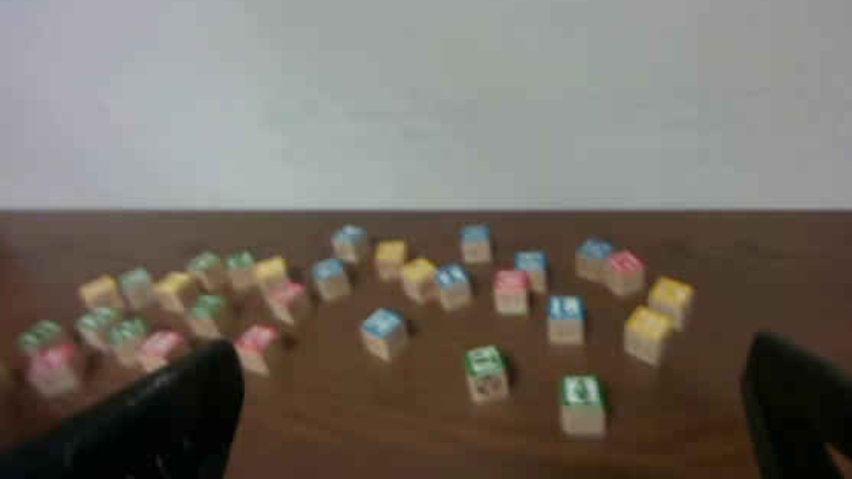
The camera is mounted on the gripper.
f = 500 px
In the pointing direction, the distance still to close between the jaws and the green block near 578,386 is 21.1cm.
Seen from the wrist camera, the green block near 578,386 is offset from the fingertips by 7.0cm right.
